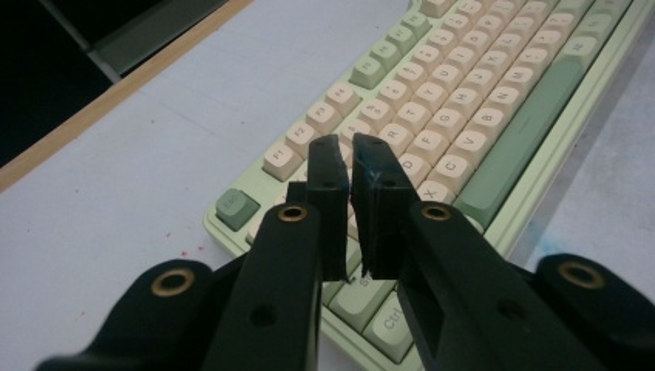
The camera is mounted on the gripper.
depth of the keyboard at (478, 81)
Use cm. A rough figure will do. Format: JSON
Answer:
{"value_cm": 20}
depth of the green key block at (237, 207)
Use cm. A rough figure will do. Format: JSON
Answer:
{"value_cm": 18}
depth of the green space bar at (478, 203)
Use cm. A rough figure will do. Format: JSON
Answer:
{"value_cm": 15}
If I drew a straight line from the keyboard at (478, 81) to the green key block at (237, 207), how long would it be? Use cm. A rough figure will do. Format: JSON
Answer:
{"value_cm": 16}
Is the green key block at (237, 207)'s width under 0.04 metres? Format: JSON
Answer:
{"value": true}
